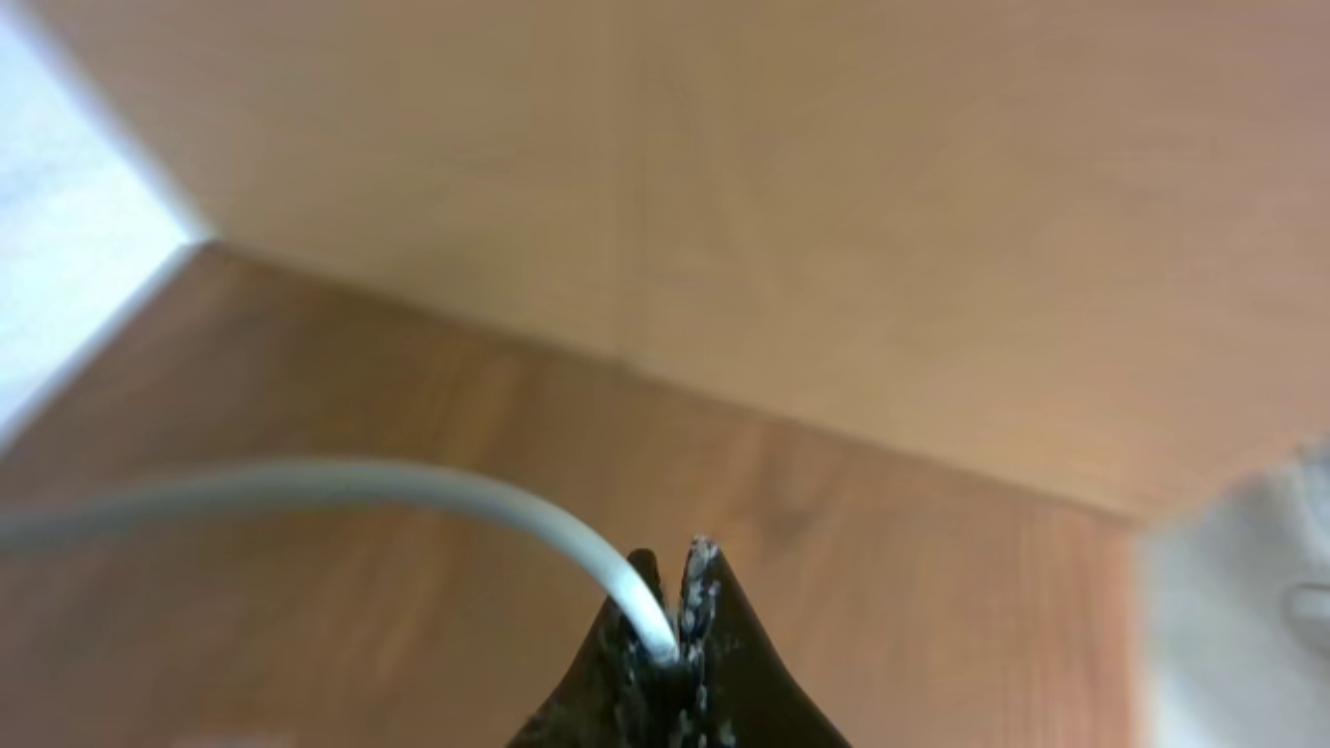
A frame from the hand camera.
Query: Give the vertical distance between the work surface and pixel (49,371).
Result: About 22 mm
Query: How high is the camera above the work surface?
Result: About 461 mm
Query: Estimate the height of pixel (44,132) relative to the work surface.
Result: About 158 mm
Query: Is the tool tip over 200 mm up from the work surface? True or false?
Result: True
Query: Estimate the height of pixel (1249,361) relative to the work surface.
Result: About 200 mm
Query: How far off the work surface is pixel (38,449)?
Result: About 0 mm
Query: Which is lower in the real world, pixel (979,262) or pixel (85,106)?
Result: Pixel (85,106)
